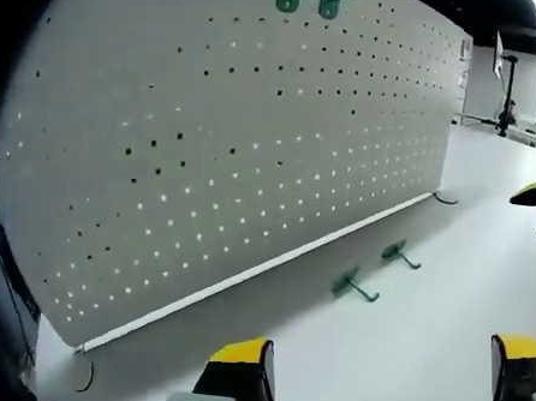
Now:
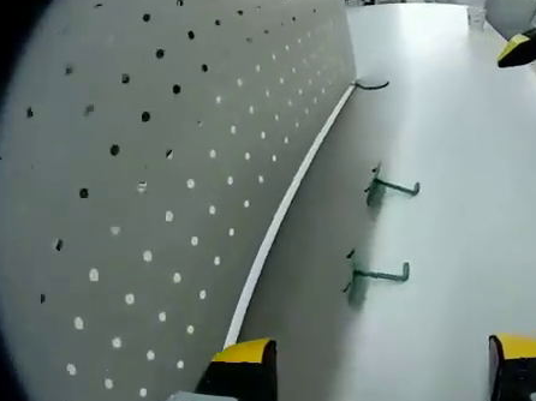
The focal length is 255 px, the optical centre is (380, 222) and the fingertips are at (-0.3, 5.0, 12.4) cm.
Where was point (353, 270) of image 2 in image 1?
[347, 278]
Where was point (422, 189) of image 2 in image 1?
[421, 268]
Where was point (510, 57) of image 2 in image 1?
[520, 197]
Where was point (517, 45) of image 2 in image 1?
[529, 189]
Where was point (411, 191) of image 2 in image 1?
[413, 266]
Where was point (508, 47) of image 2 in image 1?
[523, 189]
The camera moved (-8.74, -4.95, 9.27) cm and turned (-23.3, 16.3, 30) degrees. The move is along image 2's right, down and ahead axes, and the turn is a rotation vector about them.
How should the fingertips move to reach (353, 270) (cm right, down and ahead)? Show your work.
Match in image 1: (347, 278)
Lens distortion: small
Without the rotation = (347, 278) rotated by (23.3, -16.3, -30) degrees = (280, 206)
Disparity in x = 280 − 353 = -73 px
Pixels from centre = 280 − 380 = -100 px
Depth = (focal length × move right − pixels from centre × move ahead) ÷ disparity = (255 × (-8.74) − (-100) × 9.27) ÷ (-73) = (-2228.7 − (-927)) ÷ (-73) = -1301.7 ÷ (-73) = 17.8 cm
Right of the camera = (x − centre x) × depth ÷ focal length = (353 − 380) × 17.8 ÷ 255 = -1.9 cm
Down from the camera = (y − centre y) × depth ÷ focal length = (270 − 222) × 17.8 ÷ 255 = 3.4 cm
Offset = (right, down, depth) − fingertips = (-1.9, 3.4, 17.8) − (-0.3, 5.0, 12.4) = (-1.6, -1.6, 5.4) cm
Between the fingers? no
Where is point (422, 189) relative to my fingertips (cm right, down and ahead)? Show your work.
Match in image 1: (421, 268)
Lens distortion: small
Without the rotation = (421, 268) rotated by (23.3, -16.3, -30) degrees = (341, 159)
Disparity in x = 341 − 422 = -81 px
Pixels from centre = 341 − 380 = -39 px
Depth = (focal length × move right − pixels from centre × move ahead) ÷ disparity = (255 × (-8.74) − (-39) × 9.27) ÷ (-81) = (-2228.7 − (-361.53)) ÷ (-81) = -1867.17 ÷ (-81) = 23.1 cm
Right of the camera = (x − centre x) × depth ÷ focal length = (422 − 380) × 23.1 ÷ 255 = 3.8 cm
Down from the camera = (y − centre y) × depth ÷ focal length = (189 − 222) × 23.1 ÷ 255 = -3.0 cm
Offset = (right, down, depth) − fingertips = (3.8, -3.0, 23.1) − (-0.3, 5.0, 12.4) = (4.1, -8.0, 10.7) cm
Between the fingers? no
